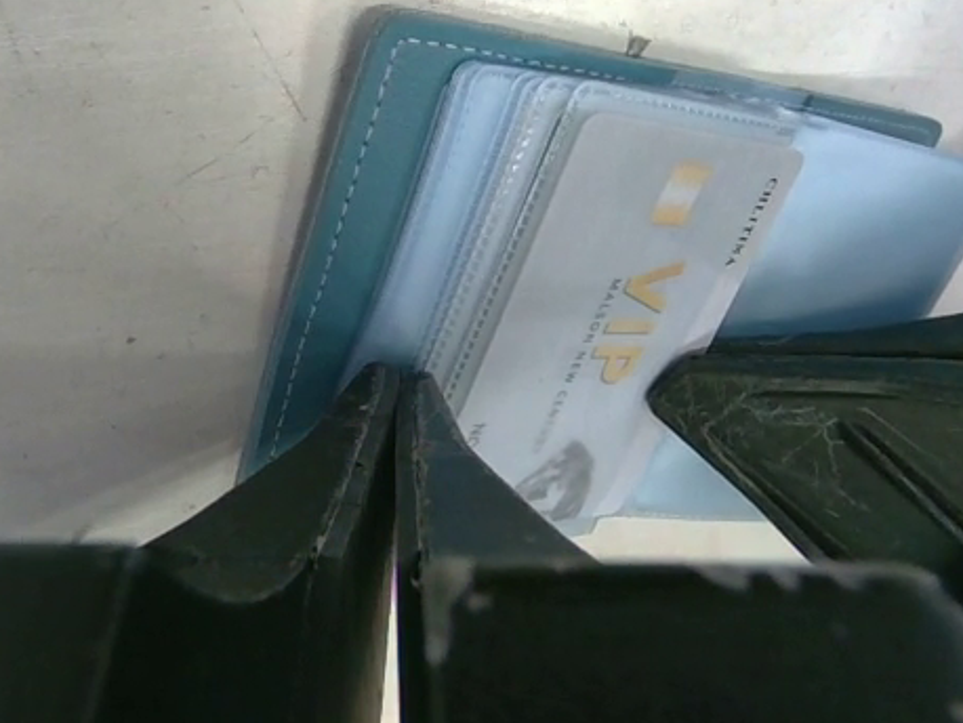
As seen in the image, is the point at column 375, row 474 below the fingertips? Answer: yes
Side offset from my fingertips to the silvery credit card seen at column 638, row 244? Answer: 4.1 cm right
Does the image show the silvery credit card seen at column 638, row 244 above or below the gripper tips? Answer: above
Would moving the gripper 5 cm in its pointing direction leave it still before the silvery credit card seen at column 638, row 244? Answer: no
